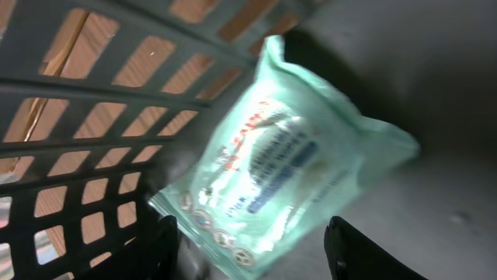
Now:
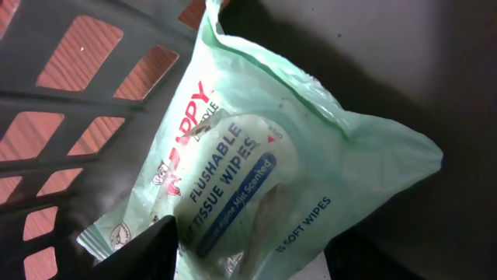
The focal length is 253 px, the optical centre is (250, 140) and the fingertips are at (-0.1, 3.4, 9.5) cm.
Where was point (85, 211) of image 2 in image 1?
[156, 178]
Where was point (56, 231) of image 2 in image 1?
[137, 190]
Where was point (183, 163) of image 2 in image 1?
[245, 147]
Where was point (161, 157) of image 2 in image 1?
[224, 143]
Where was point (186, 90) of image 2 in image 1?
[254, 98]
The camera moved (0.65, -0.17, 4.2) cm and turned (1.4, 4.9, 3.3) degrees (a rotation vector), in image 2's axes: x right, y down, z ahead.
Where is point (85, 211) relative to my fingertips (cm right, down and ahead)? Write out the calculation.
Match in image 1: (156, 178)
Lens distortion: small
Corrected for the turn = (156, 178) rotated by (-1.4, -4.9, -3.3) degrees = (133, 192)
Disparity in x = 133 - 85 = 48 px
Pixels from centre = 133 - 250 = -117 px
Depth = (focal length * move right - pixels from centre * move ahead) / disparity = (253 * 0.65 - (-117) * 4.2) / 48 = (164.45 - (-491.4)) / 48 = 655.85 / 48 = 13.7 cm
Right of the camera = (x - centre x) * depth / focal length = (85 - 250) * 13.7 / 253 = -8.9 cm
Down from the camera = (y - centre y) * depth / focal length = (211 - 140) * 13.7 / 253 = 3.8 cm
From the fingertips = (right, down, depth) - fingertips = (-8.9, 3.8, 13.7) - (-0.1, 3.4, 9.5) = (-8.8, 0.4, 4.2) cm
Between the fingers? no
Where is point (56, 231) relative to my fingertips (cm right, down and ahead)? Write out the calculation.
Match in image 1: (137, 190)
Lens distortion: small
Corrected for the turn = (137, 190) rotated by (-1.4, -4.9, -3.3) degrees = (113, 206)
Disparity in x = 113 - 56 = 57 px
Pixels from centre = 113 - 250 = -137 px
Depth = (focal length * move right - pixels from centre * move ahead) / disparity = (253 * 0.65 - (-137) * 4.2) / 57 = (164.45 - (-575.4)) / 57 = 739.85 / 57 = 13.0 cm
Right of the camera = (x - centre x) * depth / focal length = (56 - 250) * 13.0 / 253 = -10.0 cm
Down from the camera = (y - centre y) * depth / focal length = (231 - 140) * 13.0 / 253 = 4.7 cm
From the fingertips = (right, down, depth) - fingertips = (-10.0, 4.7, 13.0) - (-0.1, 3.4, 9.5) = (-9.9, 1.3, 3.5) cm
Between the fingers? no
